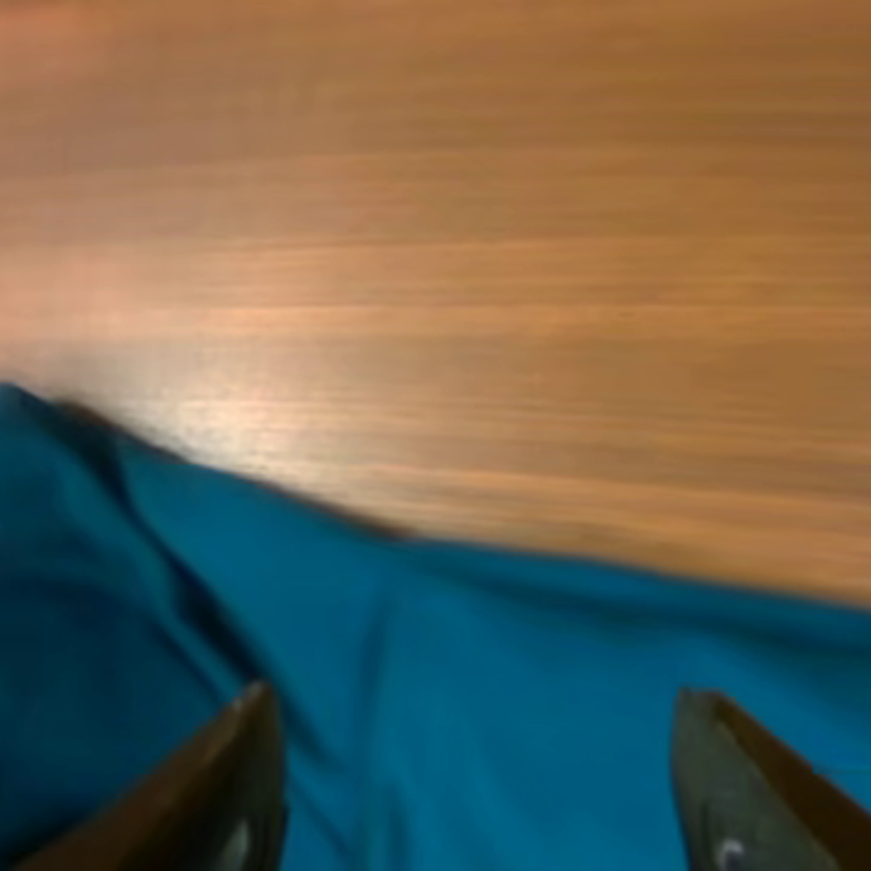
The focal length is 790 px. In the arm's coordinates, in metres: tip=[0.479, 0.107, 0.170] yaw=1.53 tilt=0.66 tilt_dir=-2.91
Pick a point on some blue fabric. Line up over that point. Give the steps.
Blue fabric: at (480, 668)
Where the gripper would land: (605, 639)
Offset right in the image ≈ -0.043 m
Offset up in the image ≈ -0.010 m
Image right, in the arm's axes = (cos(yaw), sin(yaw)) = (cos(1.53), sin(1.53)) = (0.041, 0.999)
Image up, in the arm's axes = (-sin(yaw), cos(yaw)) = (-0.999, 0.041)
Move = offset right * image right + offset up * image up = -0.043 * (0.041, 0.999) + (-0.010) * (-0.999, 0.041) = (0.008, -0.043) m
Goal = tip + move = (0.479, 0.107) + (0.008, -0.043) = (0.487, 0.064) m
Distance to move = sqrt(0.008^2 + (-0.043)^2) = 0.044 m
Lined up to begin with (within 0.02 m)? 0.044 >= 0.02, so no
